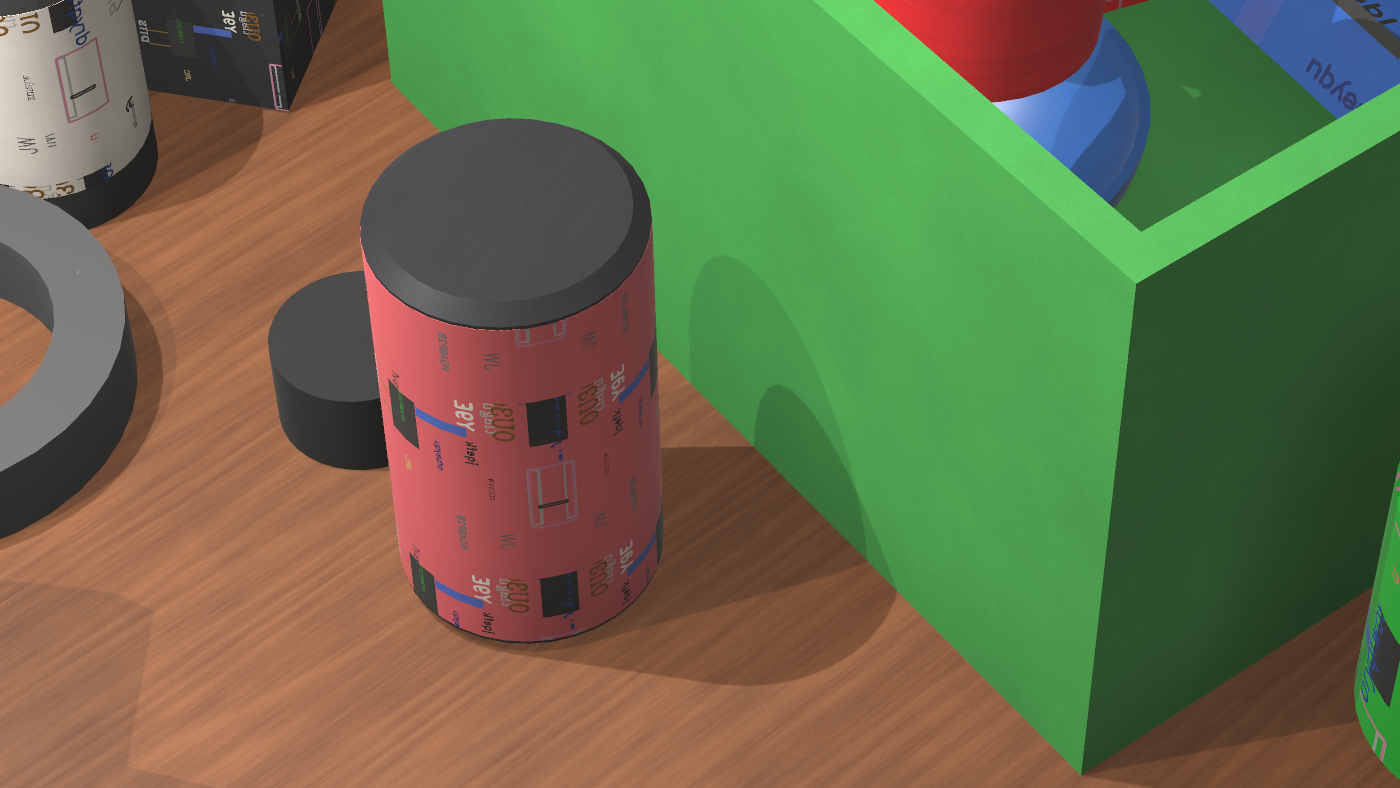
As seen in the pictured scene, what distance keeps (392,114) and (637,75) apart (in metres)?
0.148

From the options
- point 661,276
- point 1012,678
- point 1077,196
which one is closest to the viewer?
point 1077,196

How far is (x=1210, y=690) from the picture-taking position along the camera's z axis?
0.851 meters

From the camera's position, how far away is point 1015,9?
31.96 inches

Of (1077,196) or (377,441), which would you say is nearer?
(1077,196)

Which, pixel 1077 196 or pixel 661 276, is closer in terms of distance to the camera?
pixel 1077 196

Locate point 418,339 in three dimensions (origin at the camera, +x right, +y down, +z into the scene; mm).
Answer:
(-63, -12, 786)

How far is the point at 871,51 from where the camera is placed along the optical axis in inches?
29.71

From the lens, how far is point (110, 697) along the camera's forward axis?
33.66 inches

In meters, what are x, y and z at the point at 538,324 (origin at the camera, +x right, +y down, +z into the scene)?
(-0.036, -0.015, 0.775)

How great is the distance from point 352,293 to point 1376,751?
0.283 meters

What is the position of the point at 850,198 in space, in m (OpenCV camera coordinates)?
(0.034, -0.044, 0.795)

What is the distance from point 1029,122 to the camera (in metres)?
0.966

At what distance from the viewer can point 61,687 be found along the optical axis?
85.7 centimetres

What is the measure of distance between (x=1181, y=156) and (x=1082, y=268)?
25.5 centimetres

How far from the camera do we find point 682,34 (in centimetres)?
82.7

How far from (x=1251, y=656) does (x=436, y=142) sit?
0.766ft

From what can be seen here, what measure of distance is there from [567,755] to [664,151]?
5.91 inches

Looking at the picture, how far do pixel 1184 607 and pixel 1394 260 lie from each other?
0.322 ft

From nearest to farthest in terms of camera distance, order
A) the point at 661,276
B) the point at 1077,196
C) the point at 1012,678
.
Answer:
1. the point at 1077,196
2. the point at 1012,678
3. the point at 661,276

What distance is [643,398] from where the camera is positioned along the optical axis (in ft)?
2.691

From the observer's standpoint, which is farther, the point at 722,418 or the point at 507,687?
the point at 722,418

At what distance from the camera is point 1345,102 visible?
0.931 meters
